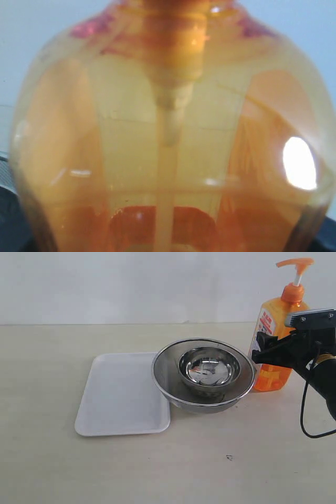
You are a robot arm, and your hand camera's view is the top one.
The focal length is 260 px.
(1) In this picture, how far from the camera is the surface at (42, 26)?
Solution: The distance between the camera and the surface at (42, 26) comes out to 36.8 cm.
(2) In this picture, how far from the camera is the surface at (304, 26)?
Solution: The distance between the camera and the surface at (304, 26) comes out to 32.1 cm.
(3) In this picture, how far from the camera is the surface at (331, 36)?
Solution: The distance between the camera and the surface at (331, 36) comes out to 32.2 cm.
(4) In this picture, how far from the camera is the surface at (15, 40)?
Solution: The distance between the camera and the surface at (15, 40) comes out to 38.6 cm.
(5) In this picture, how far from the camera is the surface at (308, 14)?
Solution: The distance between the camera and the surface at (308, 14) comes out to 31.3 cm.
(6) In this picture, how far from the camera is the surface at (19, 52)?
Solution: The distance between the camera and the surface at (19, 52) comes out to 39.5 cm.
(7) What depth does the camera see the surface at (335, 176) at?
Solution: From the lens, the surface at (335, 176) is about 33.1 cm away.
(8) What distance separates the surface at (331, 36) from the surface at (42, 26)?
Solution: The distance from the surface at (331, 36) to the surface at (42, 26) is 38.2 cm.
